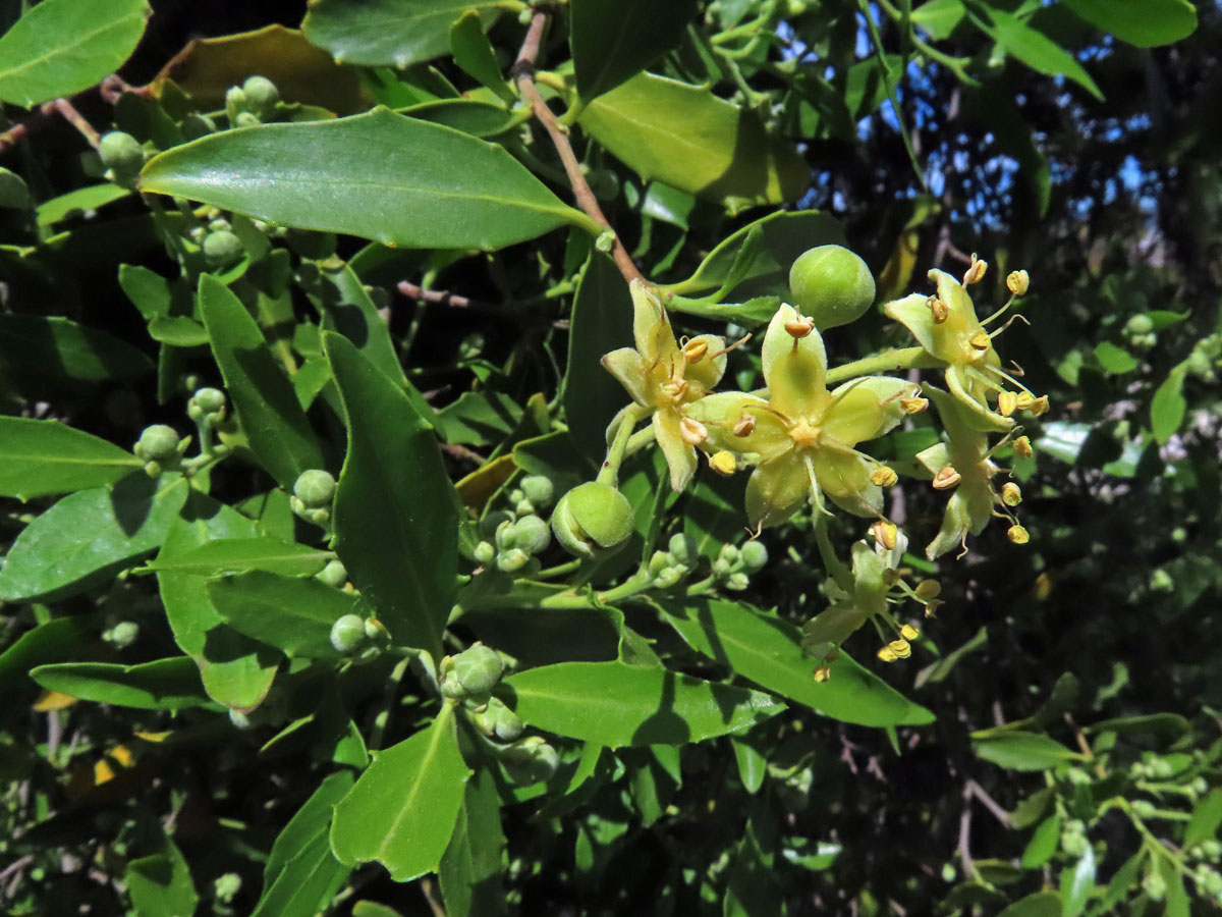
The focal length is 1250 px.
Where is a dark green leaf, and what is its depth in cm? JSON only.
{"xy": [368, 182], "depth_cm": 10.3}
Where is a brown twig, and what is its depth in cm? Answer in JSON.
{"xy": [563, 145], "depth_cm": 11.3}
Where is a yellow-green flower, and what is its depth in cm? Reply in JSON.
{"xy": [804, 426], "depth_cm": 10.1}
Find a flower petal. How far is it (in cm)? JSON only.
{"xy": [793, 367], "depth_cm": 10.0}
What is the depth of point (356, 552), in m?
0.10
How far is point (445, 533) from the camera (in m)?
0.11
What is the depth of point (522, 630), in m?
0.13
